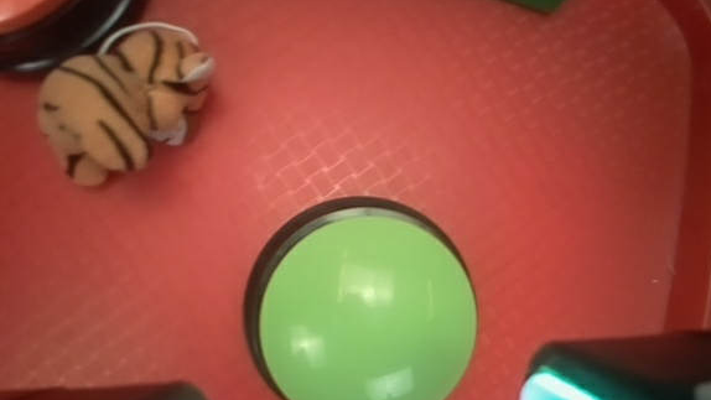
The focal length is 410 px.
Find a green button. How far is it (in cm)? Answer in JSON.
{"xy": [367, 316], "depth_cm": 12.8}
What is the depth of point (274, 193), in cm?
15.7
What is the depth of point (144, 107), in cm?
11.7
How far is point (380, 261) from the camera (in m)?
0.129
